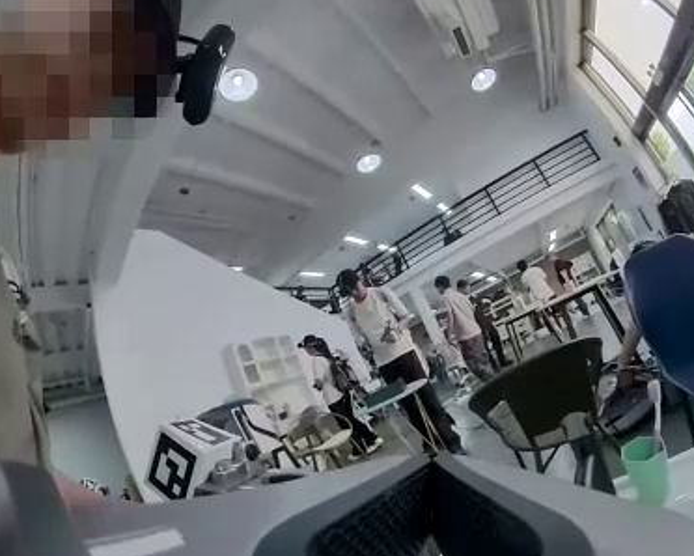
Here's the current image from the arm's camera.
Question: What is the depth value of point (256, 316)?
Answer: Around 4.188 m.

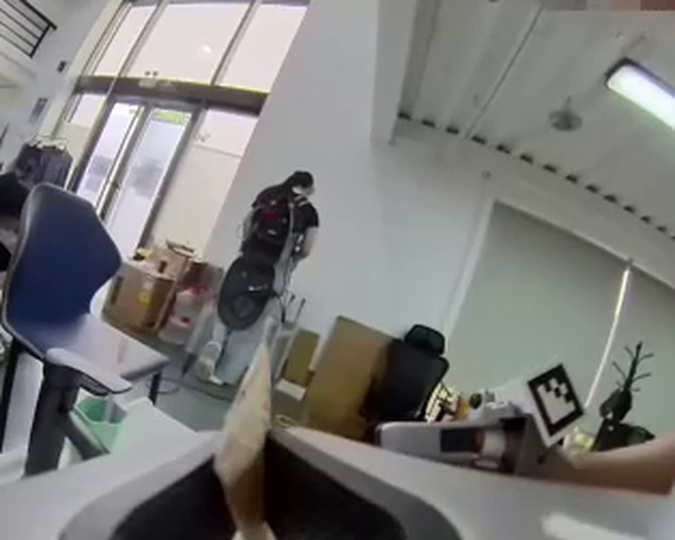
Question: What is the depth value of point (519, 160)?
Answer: Around 3.019 m.

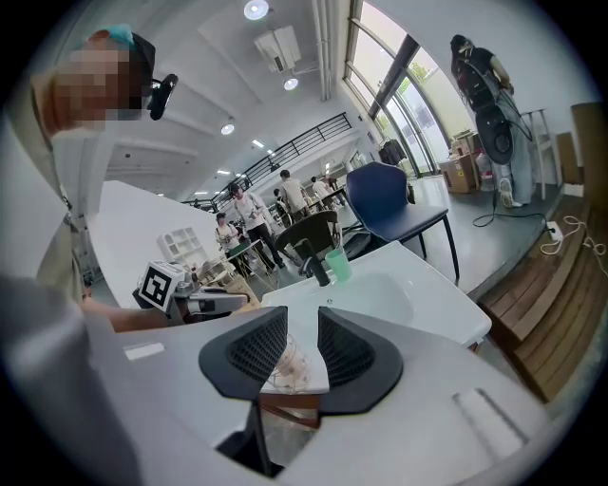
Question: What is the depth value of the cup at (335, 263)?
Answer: Around 0.443 m.

